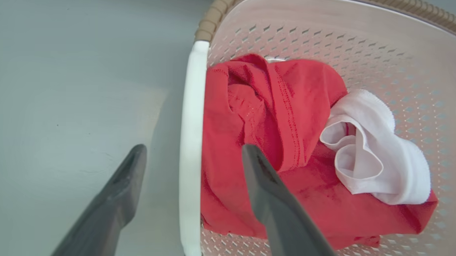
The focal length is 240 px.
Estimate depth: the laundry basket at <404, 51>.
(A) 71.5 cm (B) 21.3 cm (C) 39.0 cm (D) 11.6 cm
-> B
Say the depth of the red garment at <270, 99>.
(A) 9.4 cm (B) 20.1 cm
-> B
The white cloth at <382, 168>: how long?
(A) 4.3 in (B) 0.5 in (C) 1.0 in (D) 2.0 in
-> A
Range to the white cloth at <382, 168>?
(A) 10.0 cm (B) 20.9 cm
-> B
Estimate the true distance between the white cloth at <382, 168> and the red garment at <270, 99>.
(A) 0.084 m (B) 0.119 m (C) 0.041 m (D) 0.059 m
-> B
